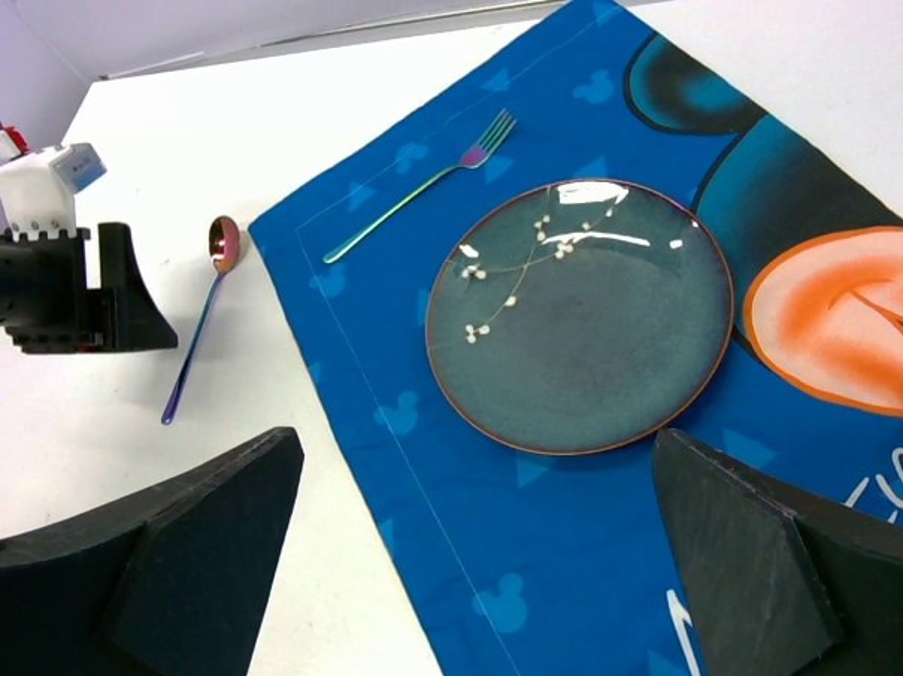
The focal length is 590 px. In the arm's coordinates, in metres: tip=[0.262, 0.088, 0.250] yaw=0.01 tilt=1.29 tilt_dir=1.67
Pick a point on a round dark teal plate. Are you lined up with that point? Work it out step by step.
Round dark teal plate: at (578, 327)
Spot straight below the gripper: (603, 543)
Error right in the picture ≈ -0.005 m
Error up in the picture ≈ 0.149 m
Picture right, in the arm's axes = (cos(yaw), sin(yaw)) = (cos(0.01), sin(0.01)) = (1.000, 0.010)
Picture up, in the arm's axes = (-sin(yaw), cos(yaw)) = (-0.010, 1.000)
Move = error right × picture right + error up × picture up = -0.005 × (1.000, 0.010) + 0.149 × (-0.010, 1.000) = (-0.006, 0.149) m
Goal = tip + move = (0.262, 0.088) + (-0.006, 0.149) = (0.256, 0.237) m
Distance to move = √((-0.006)² + 0.149²) = 0.149 m
Lined up (within 0.02 m)? 0.149 ≥ 0.02, so no
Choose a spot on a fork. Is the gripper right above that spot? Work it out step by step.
Fork: at (479, 152)
Spot straight below the gripper: (603, 543)
Error right in the picture ≈ -0.079 m
Error up in the picture ≈ 0.338 m
Picture right, in the arm's axes = (cos(yaw), sin(yaw)) = (cos(0.01), sin(0.01)) = (1.000, 0.010)
Picture up, in the arm's axes = (-sin(yaw), cos(yaw)) = (-0.010, 1.000)
Move = error right × picture right + error up × picture up = -0.079 × (1.000, 0.010) + 0.338 × (-0.010, 1.000) = (-0.082, 0.337) m
Goal = tip + move = (0.262, 0.088) + (-0.082, 0.337) = (0.180, 0.425) m
Distance to move = √((-0.082)² + 0.337²) = 0.347 m
Lined up (within 0.02 m)? 0.347 ≥ 0.02, so no
